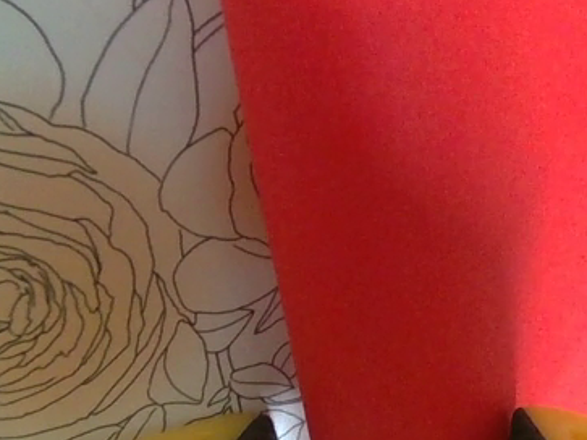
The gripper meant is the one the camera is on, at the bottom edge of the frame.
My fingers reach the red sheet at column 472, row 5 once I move 0.01 m right, 0.06 m up and 0.02 m forward.
